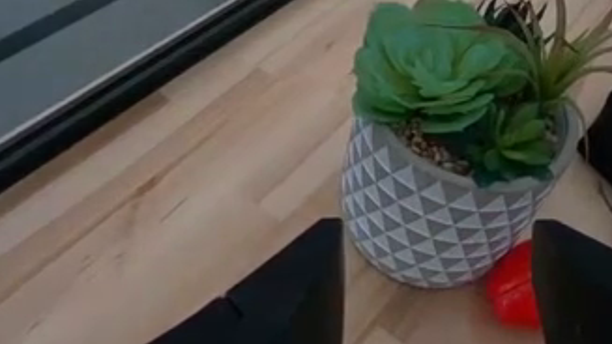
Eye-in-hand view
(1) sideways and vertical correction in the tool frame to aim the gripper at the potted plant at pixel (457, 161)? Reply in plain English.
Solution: The gripper should go 0.028 meters to the right and 0.066 meters down.
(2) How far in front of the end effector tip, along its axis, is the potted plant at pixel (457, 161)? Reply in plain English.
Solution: 0.216 meters ahead.
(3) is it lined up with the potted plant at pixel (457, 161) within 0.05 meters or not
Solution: no
